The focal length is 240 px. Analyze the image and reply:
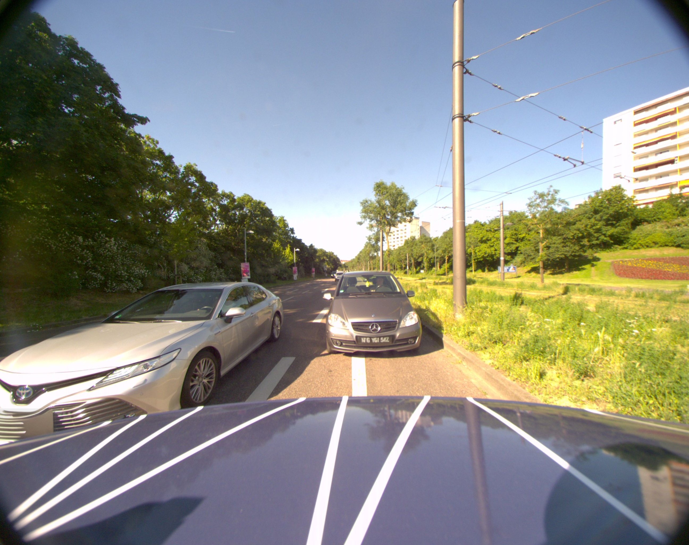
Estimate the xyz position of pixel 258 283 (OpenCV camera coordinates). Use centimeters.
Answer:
(-1195, 113, 3301)

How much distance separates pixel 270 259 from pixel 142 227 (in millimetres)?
22316

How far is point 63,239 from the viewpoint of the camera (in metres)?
12.7

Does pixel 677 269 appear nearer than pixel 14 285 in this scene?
No

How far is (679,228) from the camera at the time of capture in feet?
103

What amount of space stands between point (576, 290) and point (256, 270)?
33.4m

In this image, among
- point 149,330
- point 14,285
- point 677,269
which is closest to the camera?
point 149,330

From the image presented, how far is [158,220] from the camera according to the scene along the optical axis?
19.9 meters

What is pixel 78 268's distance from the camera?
43.8 feet

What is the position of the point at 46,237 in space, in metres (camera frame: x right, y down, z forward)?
(-15.95, -2.01, 12.91)

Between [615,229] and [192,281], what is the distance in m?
54.5

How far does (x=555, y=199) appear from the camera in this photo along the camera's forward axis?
18373 millimetres

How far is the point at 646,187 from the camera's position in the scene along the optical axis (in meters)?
57.8

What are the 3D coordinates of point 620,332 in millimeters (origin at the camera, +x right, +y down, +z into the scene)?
(5285, 1097, 4656)

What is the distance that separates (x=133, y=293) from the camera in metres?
15.1

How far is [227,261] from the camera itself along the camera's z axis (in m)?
29.3

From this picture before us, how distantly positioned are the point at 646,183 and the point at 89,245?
9884 centimetres

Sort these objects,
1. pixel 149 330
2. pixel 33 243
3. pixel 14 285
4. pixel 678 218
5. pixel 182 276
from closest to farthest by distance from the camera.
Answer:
pixel 149 330
pixel 14 285
pixel 33 243
pixel 182 276
pixel 678 218

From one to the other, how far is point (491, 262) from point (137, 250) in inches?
2332

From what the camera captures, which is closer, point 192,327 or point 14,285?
point 192,327

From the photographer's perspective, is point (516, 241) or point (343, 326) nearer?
point (343, 326)

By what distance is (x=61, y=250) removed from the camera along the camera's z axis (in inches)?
513

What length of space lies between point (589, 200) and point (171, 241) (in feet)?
175
